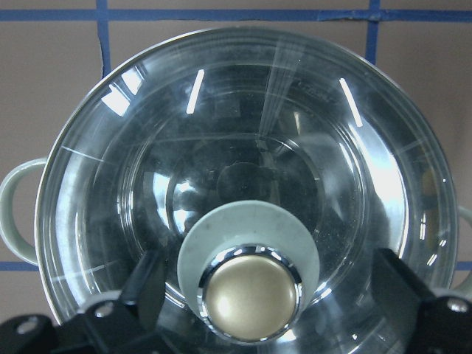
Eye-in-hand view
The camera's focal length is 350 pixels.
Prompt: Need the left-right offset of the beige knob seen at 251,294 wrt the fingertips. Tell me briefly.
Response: Roughly 7 millimeters to the left.

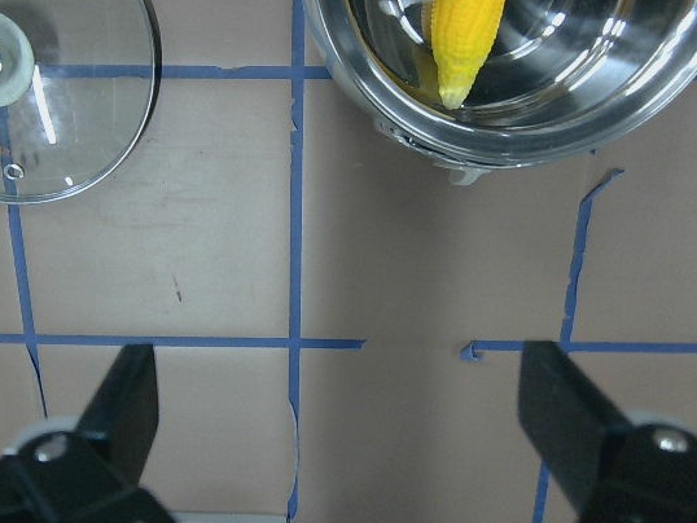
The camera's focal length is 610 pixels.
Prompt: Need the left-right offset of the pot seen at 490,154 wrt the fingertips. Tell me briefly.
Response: Roughly 99 millimeters to the right.

